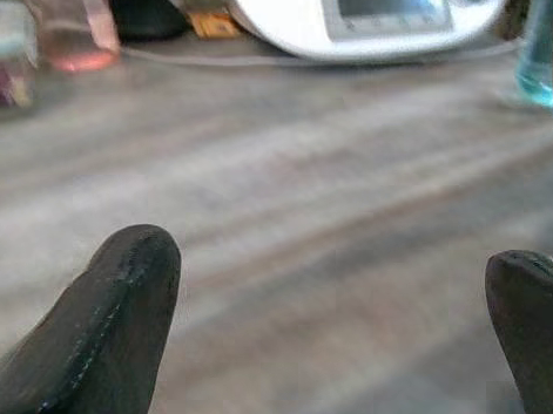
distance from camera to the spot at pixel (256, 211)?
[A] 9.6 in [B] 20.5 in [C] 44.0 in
A

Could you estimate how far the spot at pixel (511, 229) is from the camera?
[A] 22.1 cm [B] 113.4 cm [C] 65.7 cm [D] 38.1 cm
A

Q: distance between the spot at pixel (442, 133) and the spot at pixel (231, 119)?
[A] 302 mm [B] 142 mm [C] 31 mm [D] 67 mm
B

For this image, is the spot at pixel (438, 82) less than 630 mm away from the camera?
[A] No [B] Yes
B

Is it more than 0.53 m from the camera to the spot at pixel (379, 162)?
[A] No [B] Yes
A

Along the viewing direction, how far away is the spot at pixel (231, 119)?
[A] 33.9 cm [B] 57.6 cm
A

